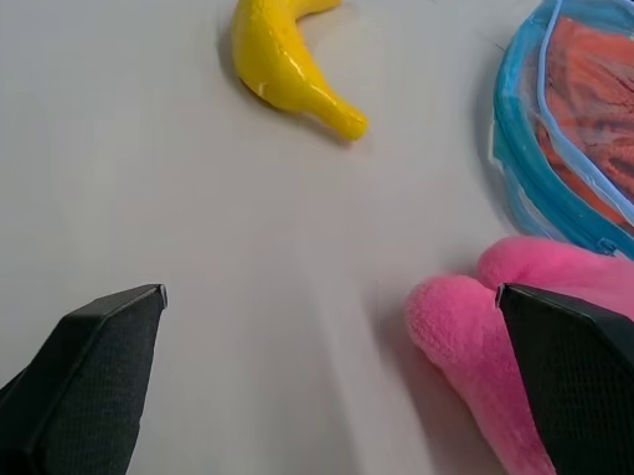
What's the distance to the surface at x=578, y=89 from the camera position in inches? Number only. 11.4
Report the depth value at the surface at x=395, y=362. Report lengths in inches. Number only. 6.9
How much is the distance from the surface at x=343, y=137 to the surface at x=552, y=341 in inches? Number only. 7.3
